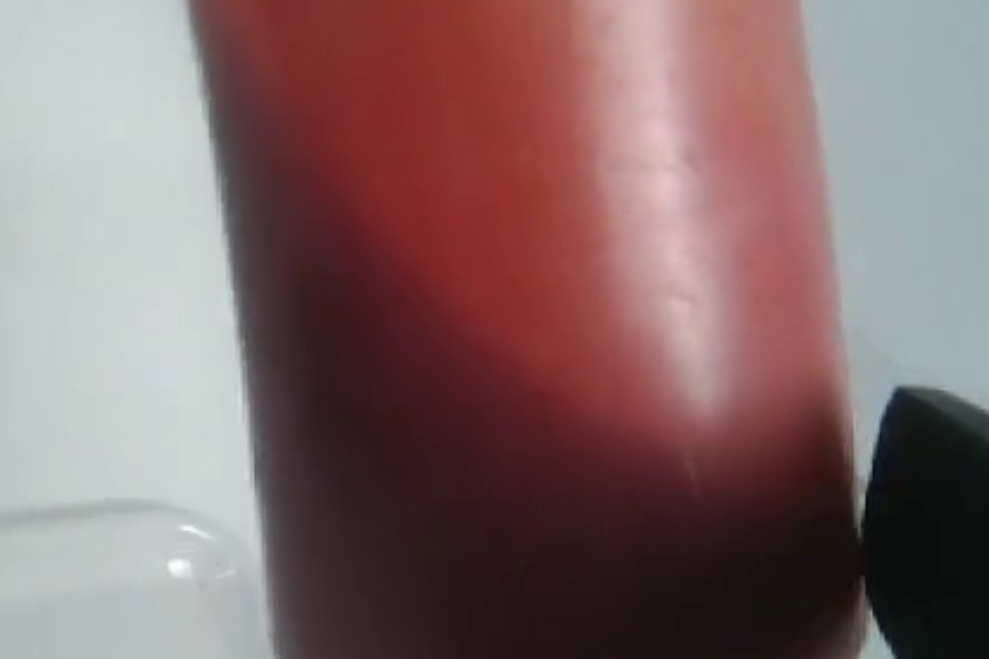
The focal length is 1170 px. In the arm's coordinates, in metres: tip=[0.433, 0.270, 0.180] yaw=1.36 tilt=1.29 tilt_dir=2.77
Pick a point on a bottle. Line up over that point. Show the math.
Bottle: pixel (526, 277)
Spot straight below the gripper: (383, 534)
Error right in the picture ≈ -0.012 m (measured in the arm's xy plane; from this camera angle, the point appears right of the landing spot)
Error up in the picture ≈ -0.003 m
Picture right, in the arm's axes = (cos(yaw), sin(yaw)) = (cos(1.36), sin(1.36)) = (0.209, 0.978)
Picture up, in the arm's axes = (-sin(yaw), cos(yaw)) = (-0.978, 0.209)
Move = error right × picture right + error up × picture up = -0.012 × (0.209, 0.978) + (-0.003) × (-0.978, 0.209) = (0.000, -0.012) m
Target = tip + move = (0.433, 0.270) + (0.000, -0.012) = (0.433, 0.258) m
Distance to move = √(0.000² + (-0.012)²) = 0.012 m
Lined up before the move (within 0.02 m)? 0.012 < 0.02, so yes
